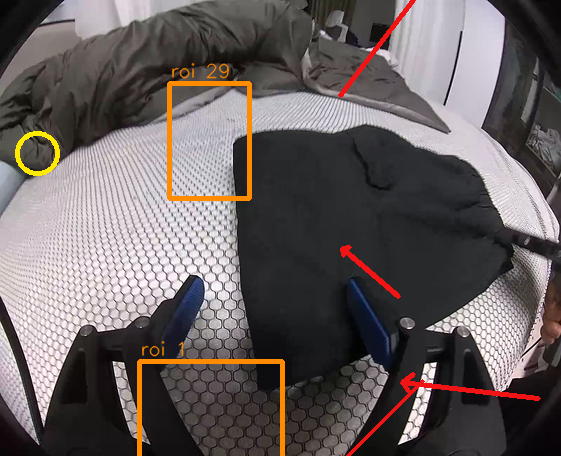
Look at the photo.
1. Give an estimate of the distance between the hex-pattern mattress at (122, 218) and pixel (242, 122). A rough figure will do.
297 mm
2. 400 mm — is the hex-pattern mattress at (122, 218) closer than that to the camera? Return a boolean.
true
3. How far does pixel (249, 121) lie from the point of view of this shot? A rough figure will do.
406 mm
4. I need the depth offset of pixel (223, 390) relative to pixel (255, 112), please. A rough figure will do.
-337 mm
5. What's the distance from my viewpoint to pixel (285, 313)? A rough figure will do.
118 mm
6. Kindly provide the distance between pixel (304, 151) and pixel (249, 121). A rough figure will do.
250 mm
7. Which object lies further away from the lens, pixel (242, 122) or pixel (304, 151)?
pixel (242, 122)
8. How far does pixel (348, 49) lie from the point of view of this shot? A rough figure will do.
751 mm
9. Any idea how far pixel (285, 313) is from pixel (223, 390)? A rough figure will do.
74 mm
